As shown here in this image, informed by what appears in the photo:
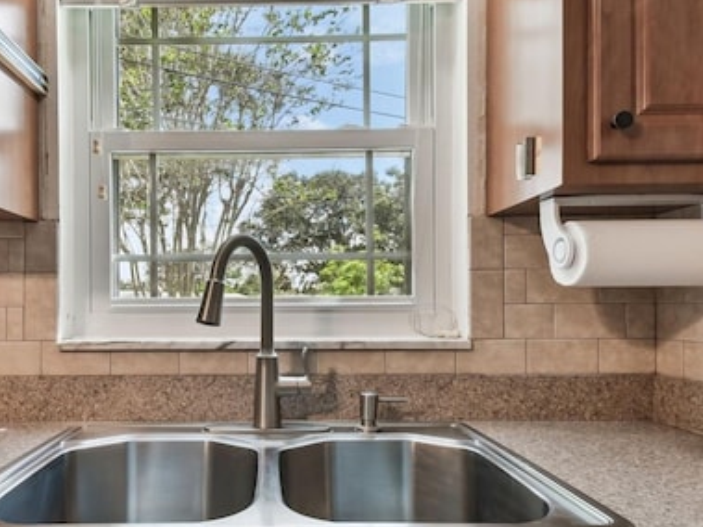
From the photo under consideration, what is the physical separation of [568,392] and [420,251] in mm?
439

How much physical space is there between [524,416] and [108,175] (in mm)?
1085

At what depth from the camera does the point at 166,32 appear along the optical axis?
1.48 m

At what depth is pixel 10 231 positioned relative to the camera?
4.09ft

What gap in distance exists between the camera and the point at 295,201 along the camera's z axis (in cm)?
149

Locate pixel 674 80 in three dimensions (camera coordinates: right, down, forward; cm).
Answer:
(50, -28, 107)

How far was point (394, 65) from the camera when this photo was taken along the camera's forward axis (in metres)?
1.54

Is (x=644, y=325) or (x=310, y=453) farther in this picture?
(x=644, y=325)

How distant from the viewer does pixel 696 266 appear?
3.70 feet

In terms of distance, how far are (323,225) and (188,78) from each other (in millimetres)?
487

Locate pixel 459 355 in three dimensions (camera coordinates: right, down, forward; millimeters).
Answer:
(224, 200, 1354)

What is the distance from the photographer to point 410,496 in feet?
3.86

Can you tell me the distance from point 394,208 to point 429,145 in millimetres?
166

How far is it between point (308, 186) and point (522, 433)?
723 millimetres

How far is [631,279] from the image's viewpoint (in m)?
1.16

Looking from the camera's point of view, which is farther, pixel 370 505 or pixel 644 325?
pixel 644 325

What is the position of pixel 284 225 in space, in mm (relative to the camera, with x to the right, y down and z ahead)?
(-166, -91, 1480)

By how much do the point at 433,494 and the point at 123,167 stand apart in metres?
1.01

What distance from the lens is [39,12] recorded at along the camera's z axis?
1287 millimetres

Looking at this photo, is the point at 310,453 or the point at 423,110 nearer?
the point at 310,453

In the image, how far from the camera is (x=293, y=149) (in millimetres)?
1472
